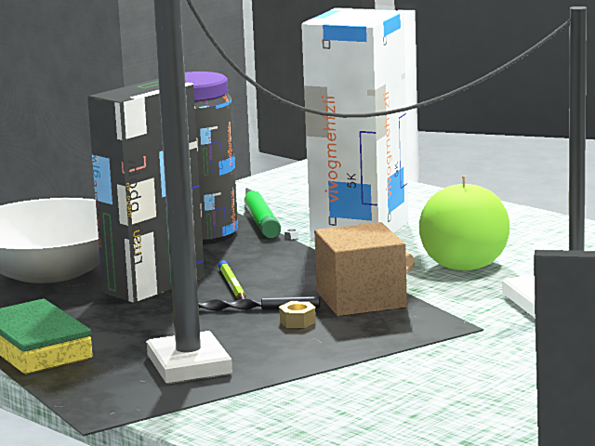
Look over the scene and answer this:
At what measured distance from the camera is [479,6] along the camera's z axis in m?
2.80

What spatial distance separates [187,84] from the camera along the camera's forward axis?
152.4cm

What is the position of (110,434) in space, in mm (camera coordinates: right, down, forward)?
(-135, 153, 1291)

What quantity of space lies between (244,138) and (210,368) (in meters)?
1.88

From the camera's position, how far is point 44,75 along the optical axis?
3139mm

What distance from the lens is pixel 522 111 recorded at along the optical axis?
2823 millimetres

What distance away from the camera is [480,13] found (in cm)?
279.8

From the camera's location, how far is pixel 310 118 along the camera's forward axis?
164.3 cm

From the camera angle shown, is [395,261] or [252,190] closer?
[395,261]

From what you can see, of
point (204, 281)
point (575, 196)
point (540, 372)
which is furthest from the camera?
point (204, 281)

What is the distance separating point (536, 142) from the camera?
5213mm

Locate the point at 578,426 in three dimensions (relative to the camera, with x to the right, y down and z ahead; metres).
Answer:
(0.162, 0.117, 1.032)

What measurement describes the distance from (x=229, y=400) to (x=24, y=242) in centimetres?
40.9

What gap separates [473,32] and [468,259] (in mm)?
1315

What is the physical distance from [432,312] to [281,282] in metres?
0.15

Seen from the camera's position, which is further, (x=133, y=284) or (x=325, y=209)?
(x=325, y=209)

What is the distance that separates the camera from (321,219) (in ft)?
5.47
